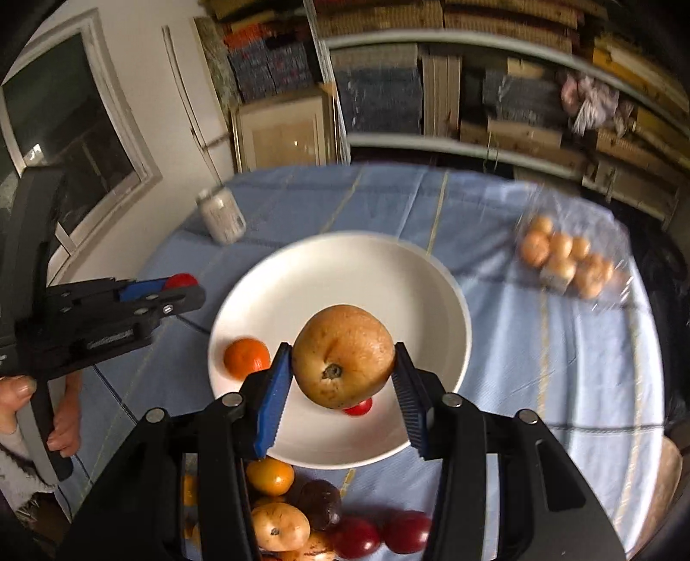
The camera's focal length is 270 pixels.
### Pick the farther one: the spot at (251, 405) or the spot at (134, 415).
the spot at (134, 415)

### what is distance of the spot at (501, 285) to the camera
about 10.6in

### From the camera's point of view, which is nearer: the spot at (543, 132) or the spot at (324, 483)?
the spot at (324, 483)

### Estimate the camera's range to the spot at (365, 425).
about 7.9in

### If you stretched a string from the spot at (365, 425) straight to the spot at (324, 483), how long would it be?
about 2.4in

